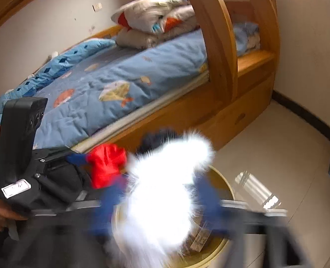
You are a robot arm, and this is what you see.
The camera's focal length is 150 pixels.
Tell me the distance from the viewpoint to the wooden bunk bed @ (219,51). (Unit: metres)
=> 0.360
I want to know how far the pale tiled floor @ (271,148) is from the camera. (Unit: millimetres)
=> 619
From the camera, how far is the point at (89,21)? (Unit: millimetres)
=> 1102
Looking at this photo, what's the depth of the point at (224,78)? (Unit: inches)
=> 16.1
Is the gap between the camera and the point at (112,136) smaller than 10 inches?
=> no
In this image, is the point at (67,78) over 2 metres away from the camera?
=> no
